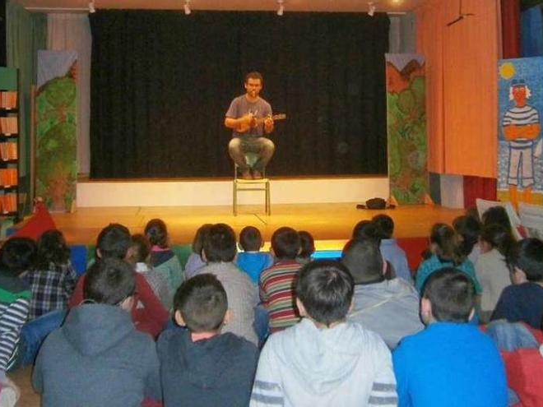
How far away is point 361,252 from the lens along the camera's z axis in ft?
8.91

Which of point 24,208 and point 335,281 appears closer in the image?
point 335,281

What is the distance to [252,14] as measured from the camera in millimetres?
12686

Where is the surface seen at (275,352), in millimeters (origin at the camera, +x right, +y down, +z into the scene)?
(10, 398, 2086)

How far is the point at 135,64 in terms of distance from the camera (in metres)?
12.7

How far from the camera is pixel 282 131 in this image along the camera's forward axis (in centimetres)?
1313

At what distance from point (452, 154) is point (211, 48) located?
4.47 m

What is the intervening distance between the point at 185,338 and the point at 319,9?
10.7 meters

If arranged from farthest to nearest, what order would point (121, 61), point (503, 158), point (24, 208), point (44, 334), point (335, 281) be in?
point (121, 61) → point (24, 208) → point (503, 158) → point (44, 334) → point (335, 281)

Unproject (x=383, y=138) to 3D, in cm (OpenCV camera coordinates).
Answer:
(191, -110, 1325)

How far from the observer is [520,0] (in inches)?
381

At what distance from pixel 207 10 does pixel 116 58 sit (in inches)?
65.6

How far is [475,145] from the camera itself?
10001 millimetres

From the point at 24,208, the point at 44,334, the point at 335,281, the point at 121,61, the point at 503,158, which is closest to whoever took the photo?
the point at 335,281

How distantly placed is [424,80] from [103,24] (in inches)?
202

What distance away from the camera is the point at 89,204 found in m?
11.1

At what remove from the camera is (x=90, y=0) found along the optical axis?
11.2 meters

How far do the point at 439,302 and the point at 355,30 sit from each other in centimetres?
1111

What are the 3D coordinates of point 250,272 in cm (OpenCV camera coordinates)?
(-12, 40, 446)

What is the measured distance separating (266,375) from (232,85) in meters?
11.2

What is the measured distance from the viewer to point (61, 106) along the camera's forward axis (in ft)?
34.8

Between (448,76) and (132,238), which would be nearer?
(132,238)

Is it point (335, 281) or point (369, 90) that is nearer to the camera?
point (335, 281)
